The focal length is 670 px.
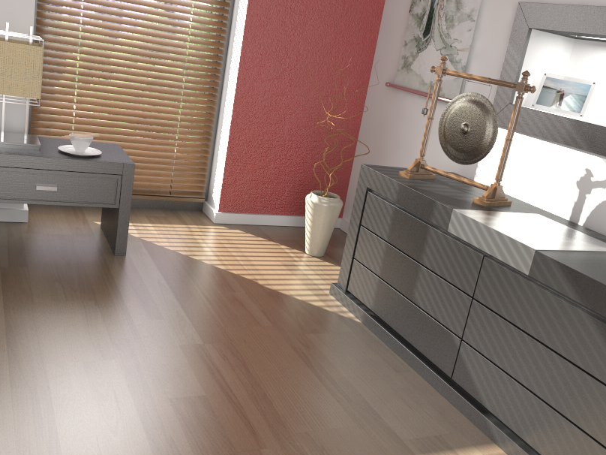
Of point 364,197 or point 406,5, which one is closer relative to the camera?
point 364,197

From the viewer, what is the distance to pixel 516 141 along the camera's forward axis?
9.14 ft

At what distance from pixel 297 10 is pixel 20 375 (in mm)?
2376

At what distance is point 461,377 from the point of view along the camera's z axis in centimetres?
220

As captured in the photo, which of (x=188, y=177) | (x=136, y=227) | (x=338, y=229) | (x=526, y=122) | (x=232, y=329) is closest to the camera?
(x=232, y=329)

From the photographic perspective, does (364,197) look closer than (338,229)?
Yes

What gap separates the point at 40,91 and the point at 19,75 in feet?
0.33

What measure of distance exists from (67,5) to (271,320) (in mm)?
1858

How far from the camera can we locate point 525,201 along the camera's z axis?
2.73 m

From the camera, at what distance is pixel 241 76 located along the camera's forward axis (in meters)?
3.53

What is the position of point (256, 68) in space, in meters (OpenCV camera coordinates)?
(-0.24, -0.84, 3.55)

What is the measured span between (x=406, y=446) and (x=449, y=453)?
13 centimetres

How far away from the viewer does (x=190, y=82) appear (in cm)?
360

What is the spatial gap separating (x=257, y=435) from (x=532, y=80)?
1897 millimetres

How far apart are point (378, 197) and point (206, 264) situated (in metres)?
0.89

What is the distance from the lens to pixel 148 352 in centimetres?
220

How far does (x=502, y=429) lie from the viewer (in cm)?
201

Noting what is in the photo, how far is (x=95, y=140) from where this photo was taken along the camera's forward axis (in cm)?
352

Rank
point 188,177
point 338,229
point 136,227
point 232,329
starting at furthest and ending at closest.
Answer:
point 338,229
point 188,177
point 136,227
point 232,329

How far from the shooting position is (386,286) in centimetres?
262

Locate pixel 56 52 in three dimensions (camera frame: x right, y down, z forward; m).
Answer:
(-1.21, -0.86, 3.31)

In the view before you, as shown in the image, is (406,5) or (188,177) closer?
(406,5)

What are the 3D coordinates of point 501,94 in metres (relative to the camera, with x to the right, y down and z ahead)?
(0.85, -0.57, 2.85)
